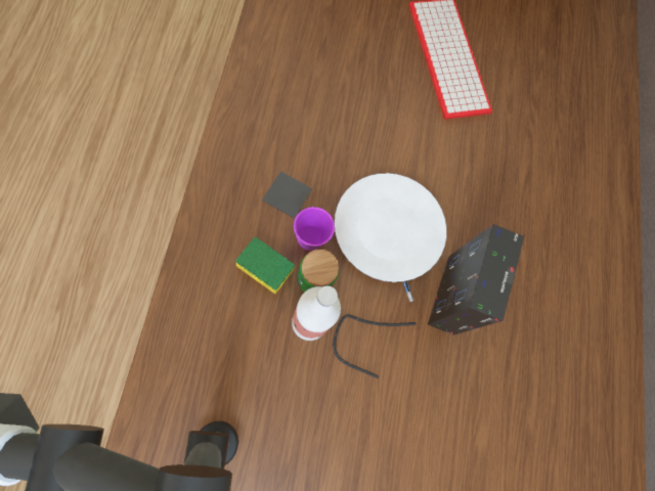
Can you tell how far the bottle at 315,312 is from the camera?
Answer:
Roughly 792 millimeters from the viewpoint.
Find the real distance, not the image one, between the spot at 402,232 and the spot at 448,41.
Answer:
My estimate is 557 millimeters.
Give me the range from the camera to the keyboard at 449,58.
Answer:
Its depth is about 1245 millimeters.
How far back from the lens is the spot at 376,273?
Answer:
Depth: 1045 millimeters.
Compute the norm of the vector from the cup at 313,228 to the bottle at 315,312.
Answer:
Around 320 millimeters.
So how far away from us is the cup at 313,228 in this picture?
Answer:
The depth is 1075 millimeters.
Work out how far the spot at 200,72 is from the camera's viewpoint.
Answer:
Estimated at 2055 millimeters.
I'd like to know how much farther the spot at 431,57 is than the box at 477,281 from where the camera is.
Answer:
Close to 395 millimeters.
